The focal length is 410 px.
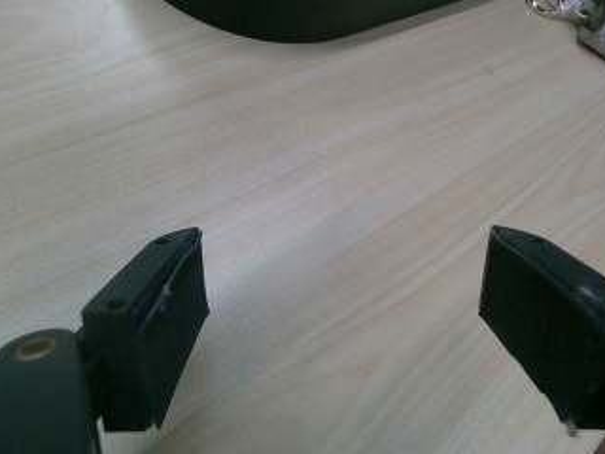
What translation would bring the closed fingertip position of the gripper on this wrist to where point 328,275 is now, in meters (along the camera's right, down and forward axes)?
(-0.002, 0.011, 0.034)

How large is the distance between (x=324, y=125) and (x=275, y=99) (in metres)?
0.024

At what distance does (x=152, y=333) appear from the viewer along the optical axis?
0.070 m

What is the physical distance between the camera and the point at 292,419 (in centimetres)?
12.2

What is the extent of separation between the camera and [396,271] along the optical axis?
154 millimetres

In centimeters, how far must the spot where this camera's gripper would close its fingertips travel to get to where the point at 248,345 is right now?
4.4

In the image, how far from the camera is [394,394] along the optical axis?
133 mm

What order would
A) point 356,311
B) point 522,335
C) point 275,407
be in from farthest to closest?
point 356,311 > point 275,407 > point 522,335

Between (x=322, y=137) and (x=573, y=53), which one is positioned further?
(x=573, y=53)

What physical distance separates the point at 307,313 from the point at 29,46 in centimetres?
14.6

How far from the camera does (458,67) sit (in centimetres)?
22.3

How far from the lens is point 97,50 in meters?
0.163

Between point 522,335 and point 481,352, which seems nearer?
point 522,335

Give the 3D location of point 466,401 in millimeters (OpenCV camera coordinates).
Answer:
(55, 59, 138)

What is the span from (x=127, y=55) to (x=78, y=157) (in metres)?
0.053

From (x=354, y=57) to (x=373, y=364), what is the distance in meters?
0.146

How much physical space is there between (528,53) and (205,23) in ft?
0.636

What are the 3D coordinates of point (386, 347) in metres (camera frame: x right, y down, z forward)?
(0.029, 0.041, 0.140)

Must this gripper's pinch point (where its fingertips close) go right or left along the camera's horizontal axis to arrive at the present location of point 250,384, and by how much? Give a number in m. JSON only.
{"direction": "left", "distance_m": 0.026}

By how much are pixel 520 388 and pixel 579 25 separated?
26.4cm

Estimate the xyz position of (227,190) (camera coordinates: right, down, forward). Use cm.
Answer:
(-2.7, -1.4, 15.1)

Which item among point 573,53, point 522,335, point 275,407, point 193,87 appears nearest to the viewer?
point 522,335

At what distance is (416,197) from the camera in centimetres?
17.3

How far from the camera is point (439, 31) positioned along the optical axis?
9.19 inches

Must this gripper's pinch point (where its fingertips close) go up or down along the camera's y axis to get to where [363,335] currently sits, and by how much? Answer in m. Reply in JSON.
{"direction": "down", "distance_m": 0.031}

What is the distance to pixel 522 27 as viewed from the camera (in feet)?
0.855

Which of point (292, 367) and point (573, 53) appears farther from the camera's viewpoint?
point (573, 53)
